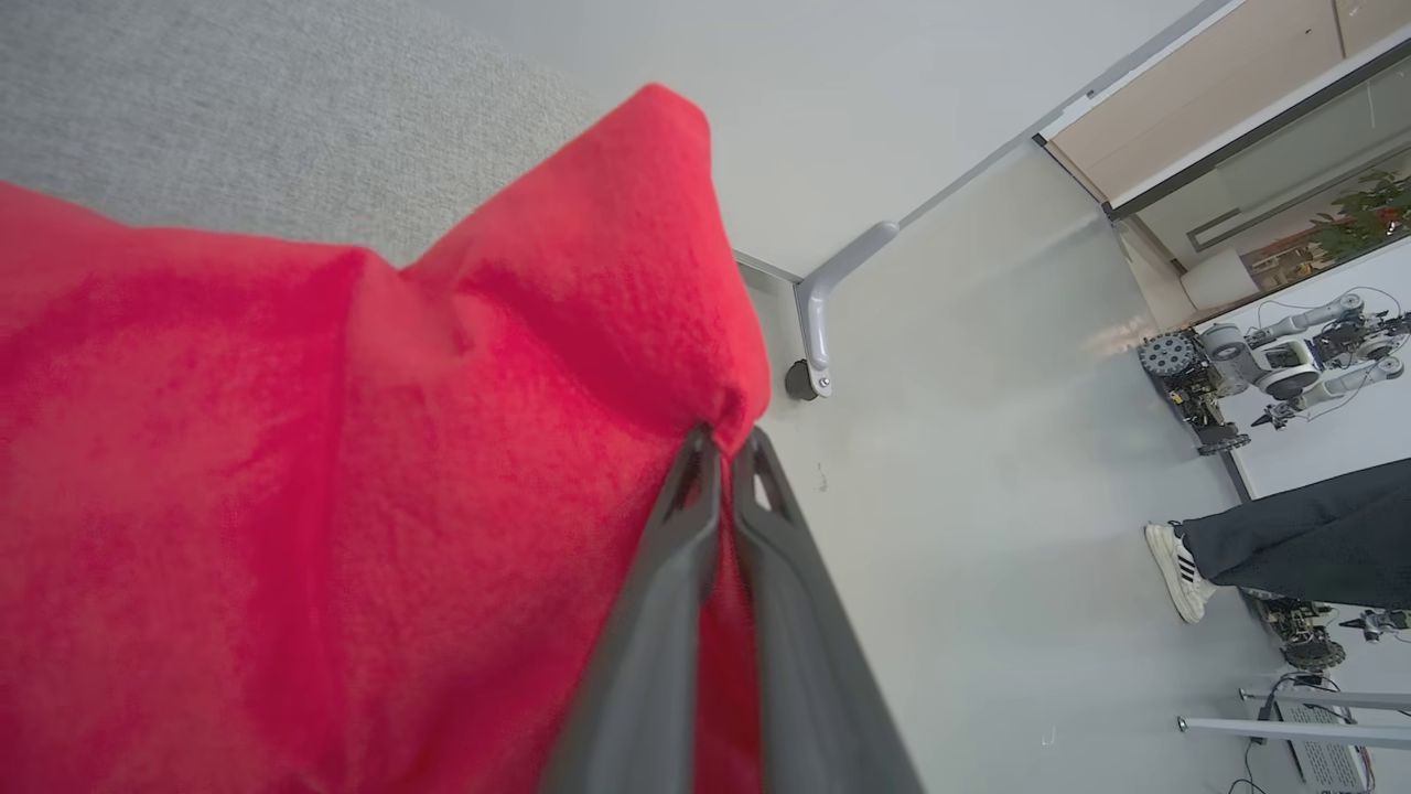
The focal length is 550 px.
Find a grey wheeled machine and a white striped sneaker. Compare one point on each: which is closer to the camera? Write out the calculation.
Grey wheeled machine: pixel (1269, 360), depth ≈ 229.0 cm
White striped sneaker: pixel (1176, 571), depth ≈ 163.1 cm
Depths: 163.1 < 229.0
Answer: white striped sneaker
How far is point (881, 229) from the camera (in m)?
0.787
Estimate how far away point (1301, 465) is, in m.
2.369
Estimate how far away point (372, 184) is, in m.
0.191
